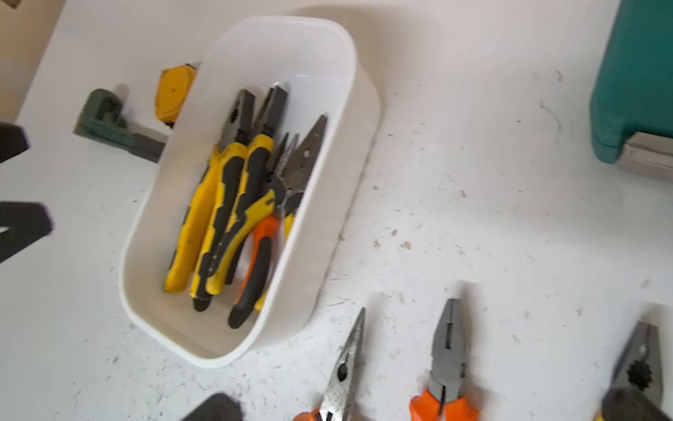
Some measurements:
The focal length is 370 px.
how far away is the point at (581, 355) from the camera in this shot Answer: It's 0.198 m away.
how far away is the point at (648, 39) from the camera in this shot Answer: It's 0.168 m away.
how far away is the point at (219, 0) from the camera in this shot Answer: It's 0.482 m away.
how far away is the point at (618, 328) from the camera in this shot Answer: It's 0.190 m away.
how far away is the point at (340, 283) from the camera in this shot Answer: It's 0.299 m away.
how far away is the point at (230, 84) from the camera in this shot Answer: It's 0.377 m away.
